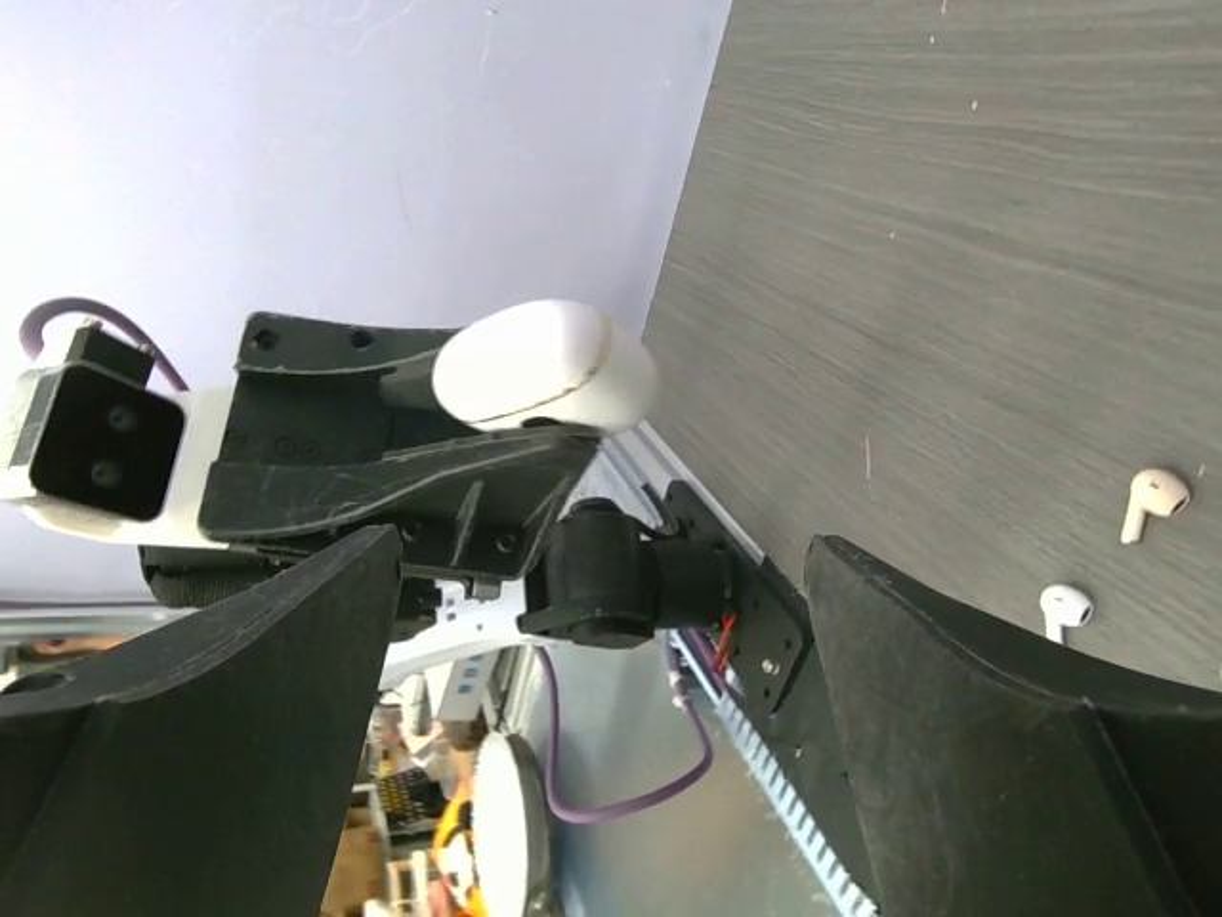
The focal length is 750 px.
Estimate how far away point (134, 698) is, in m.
0.068
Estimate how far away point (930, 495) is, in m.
0.379
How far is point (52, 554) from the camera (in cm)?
67.6
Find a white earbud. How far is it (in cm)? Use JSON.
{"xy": [1159, 495], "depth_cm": 27.0}
